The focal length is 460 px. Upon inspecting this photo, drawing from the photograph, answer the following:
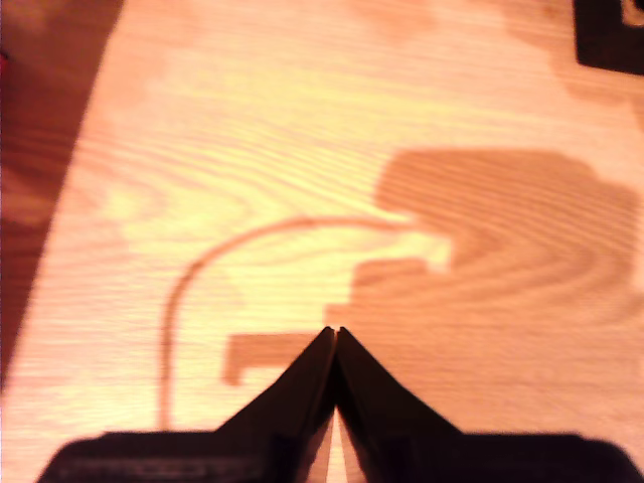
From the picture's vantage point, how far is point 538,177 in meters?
0.222

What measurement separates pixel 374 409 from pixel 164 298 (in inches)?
5.52

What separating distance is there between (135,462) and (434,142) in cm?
19.7

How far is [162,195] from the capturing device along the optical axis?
0.208 m

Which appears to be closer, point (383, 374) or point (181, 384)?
point (383, 374)

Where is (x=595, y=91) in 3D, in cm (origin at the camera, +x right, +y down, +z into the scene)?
(13.4, -7.6, 23.1)

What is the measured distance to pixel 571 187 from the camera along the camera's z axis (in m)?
0.222

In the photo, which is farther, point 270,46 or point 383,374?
point 270,46

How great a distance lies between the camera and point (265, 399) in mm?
89

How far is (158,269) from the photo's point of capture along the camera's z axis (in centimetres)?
20.2

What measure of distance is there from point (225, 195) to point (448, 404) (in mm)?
136

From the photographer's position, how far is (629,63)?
0.733 ft

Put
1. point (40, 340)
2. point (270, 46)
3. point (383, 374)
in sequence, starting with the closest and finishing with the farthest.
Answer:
point (383, 374)
point (40, 340)
point (270, 46)

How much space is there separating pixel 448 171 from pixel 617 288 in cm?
9.6

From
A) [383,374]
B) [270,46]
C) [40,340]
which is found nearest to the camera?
[383,374]

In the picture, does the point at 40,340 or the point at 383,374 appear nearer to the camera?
the point at 383,374

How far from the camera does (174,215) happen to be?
0.678 ft

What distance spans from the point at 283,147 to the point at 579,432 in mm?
185

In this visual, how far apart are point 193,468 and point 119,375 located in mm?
162

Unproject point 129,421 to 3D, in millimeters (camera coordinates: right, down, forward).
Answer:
(-83, 75, 191)

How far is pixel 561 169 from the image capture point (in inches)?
8.79

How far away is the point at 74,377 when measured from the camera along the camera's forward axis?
19.3cm

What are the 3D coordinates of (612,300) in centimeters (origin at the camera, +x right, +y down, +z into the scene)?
(13.2, 2.7, 21.4)
